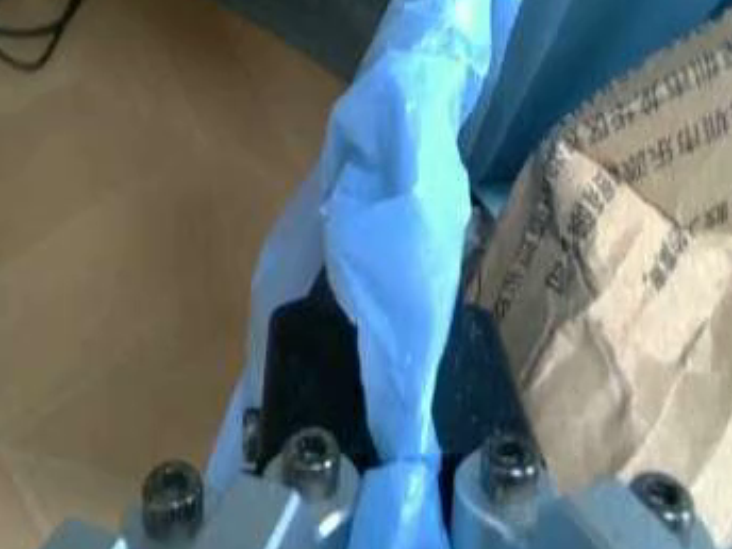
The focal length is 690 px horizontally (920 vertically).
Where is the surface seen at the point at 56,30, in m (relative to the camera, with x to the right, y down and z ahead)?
(-0.422, -0.248, 0.909)

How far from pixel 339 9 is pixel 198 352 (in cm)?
50.1

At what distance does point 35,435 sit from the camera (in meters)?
0.762

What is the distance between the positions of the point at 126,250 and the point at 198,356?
0.142 meters

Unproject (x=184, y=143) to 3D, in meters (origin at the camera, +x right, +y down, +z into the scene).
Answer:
(-0.264, -0.141, 0.981)

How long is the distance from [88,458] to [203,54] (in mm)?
493

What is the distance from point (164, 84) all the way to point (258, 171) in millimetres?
167

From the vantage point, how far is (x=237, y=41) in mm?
1089

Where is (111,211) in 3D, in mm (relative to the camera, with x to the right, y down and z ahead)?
(-337, -62, 889)

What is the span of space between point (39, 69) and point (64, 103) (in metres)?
0.046

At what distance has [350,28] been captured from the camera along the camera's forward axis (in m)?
1.163

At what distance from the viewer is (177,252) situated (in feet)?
3.054

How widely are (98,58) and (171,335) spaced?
311mm

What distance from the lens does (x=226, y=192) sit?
100.4 cm

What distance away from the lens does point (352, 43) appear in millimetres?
1170

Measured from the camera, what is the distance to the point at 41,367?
785 millimetres

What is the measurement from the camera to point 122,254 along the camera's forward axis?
34.70 inches

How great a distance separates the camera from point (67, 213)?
85.3 cm
